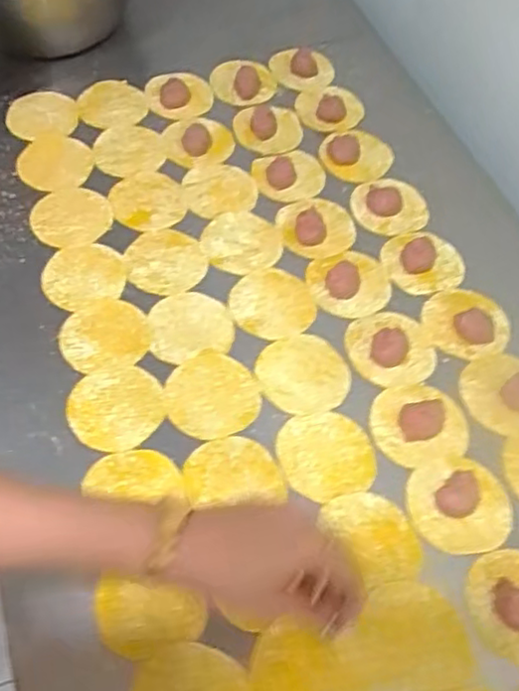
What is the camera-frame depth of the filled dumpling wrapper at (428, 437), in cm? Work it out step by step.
Opposite edges: (369, 426), (468, 427)
True span across the view ≈ 8.7 cm
Span in the image = √((468 − 369)² + (427 − 426)²) = 99 px
Focal length ≈ 660 px
Depth = focal length × true span ÷ span in the image = 660 × 8.7 ÷ 99 = 58.0 cm
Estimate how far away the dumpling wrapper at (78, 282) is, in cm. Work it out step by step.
Opposite edges: (40, 278), (127, 278)
True span across the view ≈ 8.8 cm
Span in the image = 127 − 40 = 87 px
Depth = focal length × true span ÷ span in the image = 660 × 8.8 ÷ 87 = 66.8 cm
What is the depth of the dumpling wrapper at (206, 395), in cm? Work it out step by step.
Opposite edges: (164, 395), (261, 395)
True span across the view ≈ 8.8 cm
Span in the image = 261 − 164 = 97 px
Depth = focal length × true span ÷ span in the image = 660 × 8.8 ÷ 97 = 59.9 cm
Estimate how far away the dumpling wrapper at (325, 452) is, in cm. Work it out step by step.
Opposite edges: (276, 457), (376, 457)
True span across the view ≈ 8.6 cm
Span in the image = 376 − 276 = 100 px
Depth = focal length × true span ÷ span in the image = 660 × 8.6 ÷ 100 = 56.8 cm
